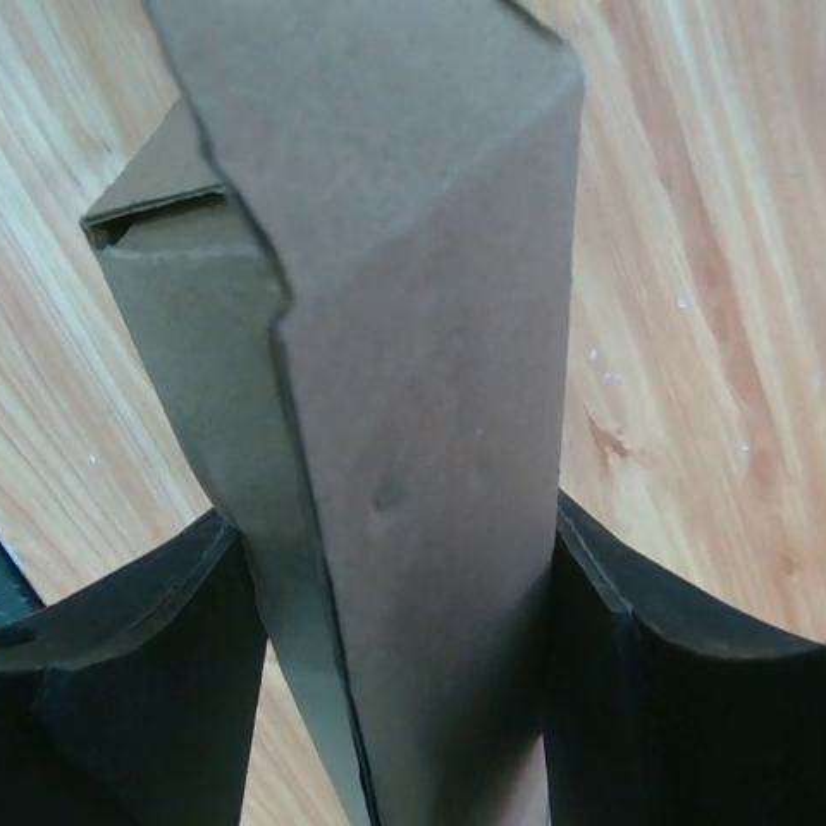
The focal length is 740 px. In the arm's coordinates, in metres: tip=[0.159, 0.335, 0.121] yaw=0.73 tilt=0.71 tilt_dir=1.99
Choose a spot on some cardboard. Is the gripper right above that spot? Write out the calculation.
Cardboard: at (341, 274)
Spot straight below the gripper: (367, 498)
Offset right in the image ~ -0.017 m
Offset up in the image ~ 0.046 m
Image right, in the arm's axes = (cos(yaw), sin(yaw)) = (cos(0.73), sin(0.73)) = (0.745, 0.667)
Image up, in the arm's axes = (-sin(yaw), cos(yaw)) = (-0.667, 0.745)
Move = offset right * image right + offset up * image up = -0.017 * (0.745, 0.667) + 0.046 * (-0.667, 0.745) = (-0.043, 0.023) m
Goal = tip + move = (0.159, 0.335) + (-0.043, 0.023) = (0.116, 0.358) m
Length of the move = sqrt((-0.043)**2 + 0.023**2) = 0.049 m
Lined up (within 0.02 m)? 0.049 >= 0.02, so no
